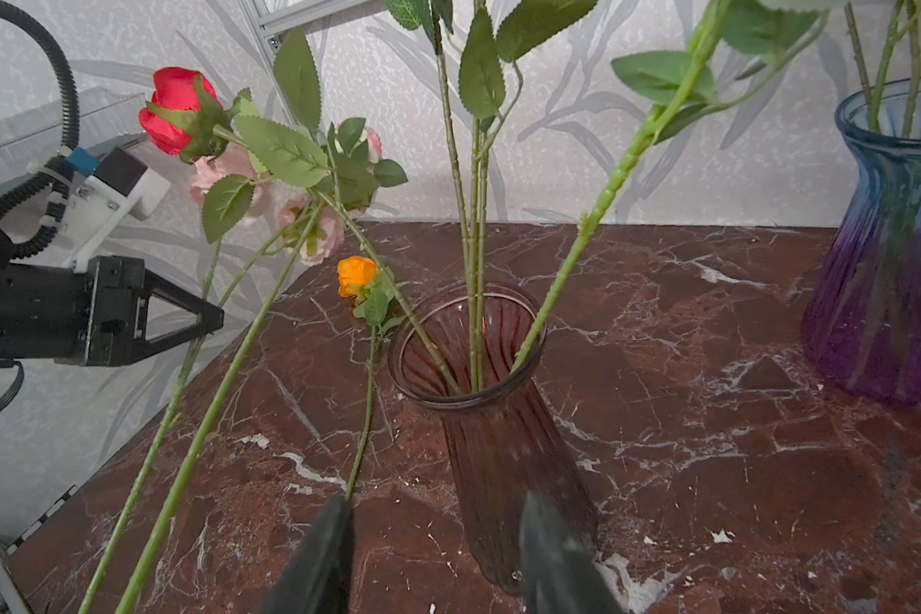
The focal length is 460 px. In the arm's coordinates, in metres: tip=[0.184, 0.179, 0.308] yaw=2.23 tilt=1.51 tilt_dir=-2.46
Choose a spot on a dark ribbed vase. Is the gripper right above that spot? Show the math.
Dark ribbed vase: pixel (510, 455)
Spot straight below the gripper: below the image
Error right in the image ≈ 0.000 m
Error up in the image ≈ 0.125 m
Image right, in the arm's axes = (cos(yaw), sin(yaw)) = (cos(2.23), sin(2.23)) = (-0.612, 0.790)
Image up, in the arm's axes = (-sin(yaw), cos(yaw)) = (-0.790, -0.612)
Move = error right × image right + error up × image up = 0.000 × (-0.612, 0.790) + 0.125 × (-0.790, -0.612) = (-0.099, -0.076) m
Goal = tip + move = (0.184, 0.179) + (-0.099, -0.076) = (0.085, 0.103) m
Length of the move = √((-0.099)² + (-0.076)²) = 0.125 m
Lined up (within 0.02 m)? 0.125 ≥ 0.02, so no
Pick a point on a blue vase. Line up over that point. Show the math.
Blue vase: pixel (894, 313)
Spot straight below the gripper: below the image
Error right in the image ≈ 0.293 m
Error up in the image ≈ 0.215 m
Image right, in the arm's axes = (cos(yaw), sin(yaw)) = (cos(2.23), sin(2.23)) = (-0.612, 0.790)
Image up, in the arm's axes = (-sin(yaw), cos(yaw)) = (-0.790, -0.612)
Move = error right × image right + error up × image up = 0.293 × (-0.612, 0.790) + 0.215 × (-0.790, -0.612) = (-0.349, 0.100) m
Goal = tip + move = (0.184, 0.179) + (-0.349, 0.100) = (-0.165, 0.279) m
Length of the move = √((-0.349)² + 0.100²) = 0.363 m
Lined up before moving (within 0.02 m)? 0.363 ≥ 0.02, so no
